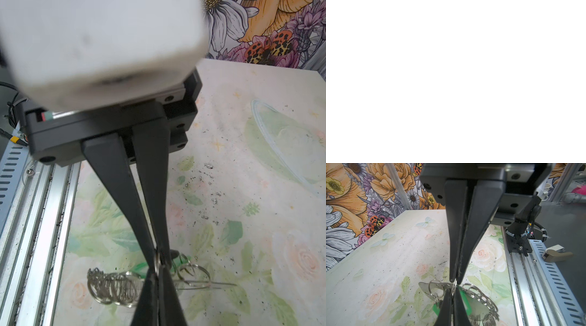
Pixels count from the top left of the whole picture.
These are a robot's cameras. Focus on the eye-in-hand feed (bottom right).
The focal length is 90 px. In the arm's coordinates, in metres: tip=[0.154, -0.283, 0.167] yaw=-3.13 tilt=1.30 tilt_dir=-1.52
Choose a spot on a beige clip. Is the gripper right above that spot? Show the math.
Beige clip: at (556, 254)
Spot straight below the gripper: (463, 323)
Offset right in the picture ≈ 0.287 m
Offset up in the picture ≈ 0.136 m
Picture right, in the arm's axes = (cos(yaw), sin(yaw)) = (cos(-3.13), sin(-3.13)) = (-1.000, -0.012)
Picture up, in the arm's axes = (-sin(yaw), cos(yaw)) = (0.012, -1.000)
Move = offset right * picture right + offset up * picture up = 0.287 * (-1.000, -0.012) + 0.136 * (0.012, -1.000) = (-0.285, -0.139) m
New position = tip + move = (0.154, -0.283) + (-0.285, -0.139) = (-0.131, -0.422) m
Distance to move = sqrt((-0.285)^2 + (-0.139)^2) = 0.317 m
Lined up (within 0.02 m)? 0.317 >= 0.02, so no
